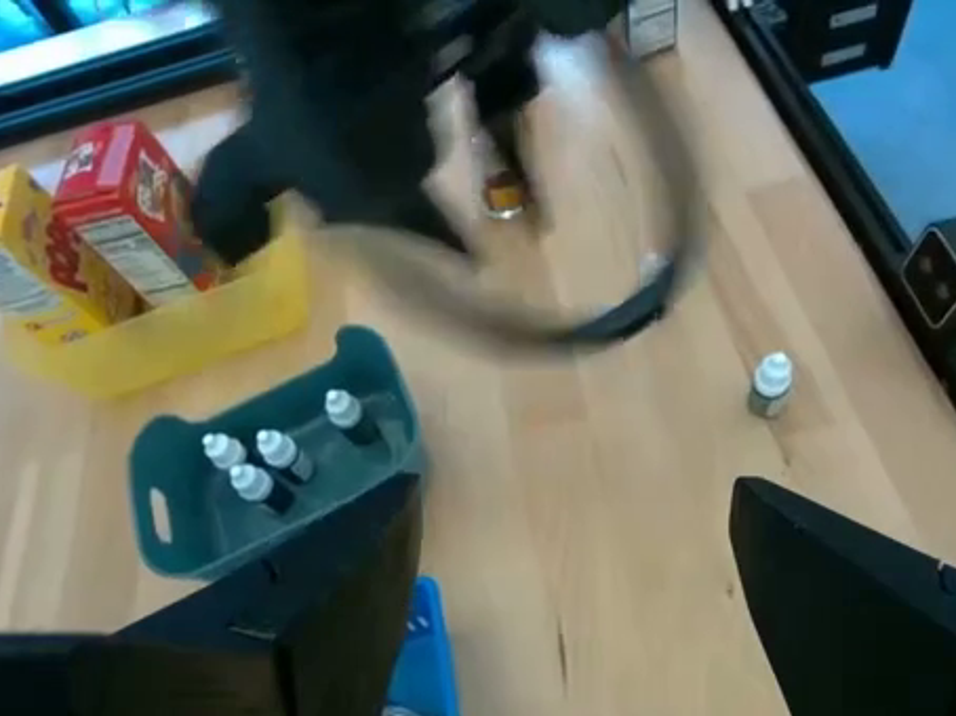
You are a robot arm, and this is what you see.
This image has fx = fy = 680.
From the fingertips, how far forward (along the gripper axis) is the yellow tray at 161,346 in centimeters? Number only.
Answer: 32.2
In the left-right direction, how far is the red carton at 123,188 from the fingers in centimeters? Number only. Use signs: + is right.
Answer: -23.4
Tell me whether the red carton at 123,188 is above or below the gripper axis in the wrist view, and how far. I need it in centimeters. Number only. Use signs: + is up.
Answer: 2.9
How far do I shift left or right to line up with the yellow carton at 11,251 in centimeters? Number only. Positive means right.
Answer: -29.9
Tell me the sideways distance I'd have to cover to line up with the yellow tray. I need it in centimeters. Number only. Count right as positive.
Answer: -23.7
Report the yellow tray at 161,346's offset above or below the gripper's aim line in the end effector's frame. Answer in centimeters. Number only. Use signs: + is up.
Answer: -7.0
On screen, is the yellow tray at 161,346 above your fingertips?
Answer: yes
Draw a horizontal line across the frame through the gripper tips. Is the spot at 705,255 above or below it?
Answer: above
